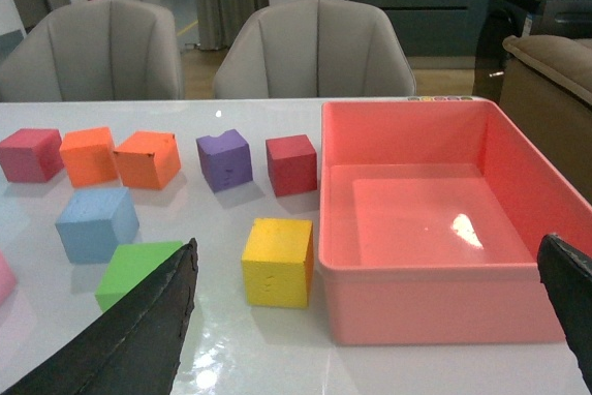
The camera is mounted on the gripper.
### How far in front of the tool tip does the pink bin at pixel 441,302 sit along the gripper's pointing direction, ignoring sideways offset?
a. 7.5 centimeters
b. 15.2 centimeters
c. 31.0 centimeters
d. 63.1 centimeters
b.

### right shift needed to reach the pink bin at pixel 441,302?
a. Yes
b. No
a.

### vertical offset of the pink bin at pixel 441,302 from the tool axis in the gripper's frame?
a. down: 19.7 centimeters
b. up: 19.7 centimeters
a.

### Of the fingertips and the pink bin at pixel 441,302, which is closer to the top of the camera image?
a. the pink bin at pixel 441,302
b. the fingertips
b.

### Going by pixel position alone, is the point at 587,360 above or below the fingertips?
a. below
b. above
a.

